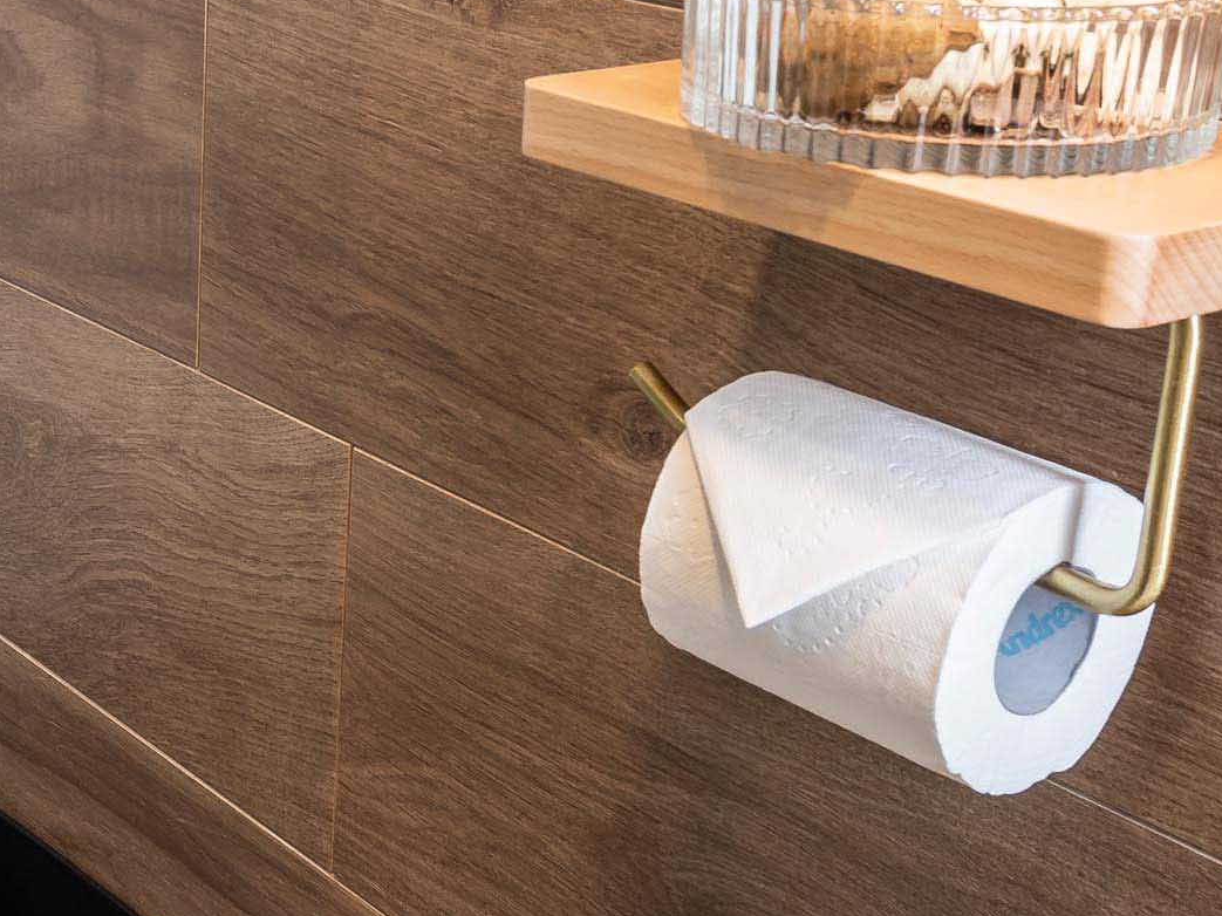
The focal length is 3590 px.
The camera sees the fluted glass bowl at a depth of 876 millimetres.
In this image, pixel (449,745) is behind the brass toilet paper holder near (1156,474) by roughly 336 millimetres.
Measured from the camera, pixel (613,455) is 1165 millimetres away.
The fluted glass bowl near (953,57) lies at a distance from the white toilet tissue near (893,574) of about 143 millimetres.
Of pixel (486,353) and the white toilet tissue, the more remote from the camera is pixel (486,353).
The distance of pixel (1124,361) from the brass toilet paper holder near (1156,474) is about 66 millimetres.
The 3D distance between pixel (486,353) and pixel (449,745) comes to 148 millimetres.
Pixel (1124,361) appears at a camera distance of 994 millimetres.
